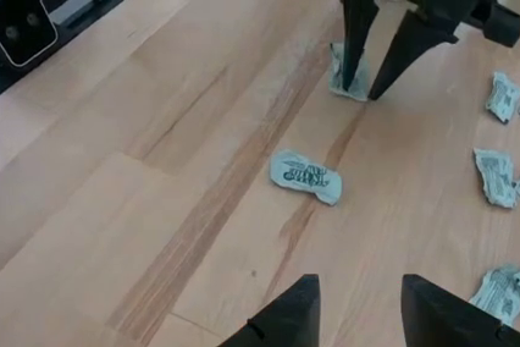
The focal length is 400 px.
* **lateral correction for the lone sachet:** Left: 0.020 m.
